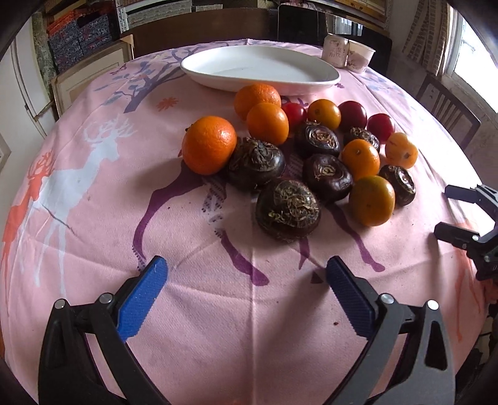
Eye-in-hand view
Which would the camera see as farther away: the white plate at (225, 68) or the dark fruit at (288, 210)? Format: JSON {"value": "white plate"}
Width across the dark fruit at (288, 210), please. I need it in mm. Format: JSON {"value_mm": 39}
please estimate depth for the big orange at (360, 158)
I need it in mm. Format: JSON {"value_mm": 127}
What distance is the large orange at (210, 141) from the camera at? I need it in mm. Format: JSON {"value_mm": 120}
